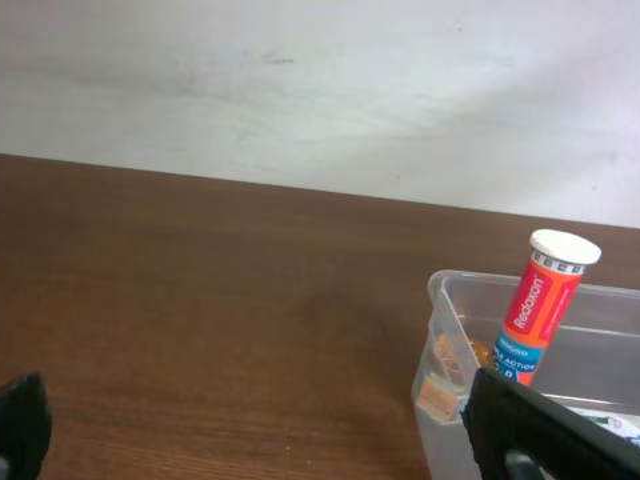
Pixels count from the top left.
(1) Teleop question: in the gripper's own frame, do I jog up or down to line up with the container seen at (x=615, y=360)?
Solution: down
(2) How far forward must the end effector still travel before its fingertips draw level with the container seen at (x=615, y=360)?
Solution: 168 millimetres
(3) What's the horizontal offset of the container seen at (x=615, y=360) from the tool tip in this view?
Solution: right by 254 millimetres
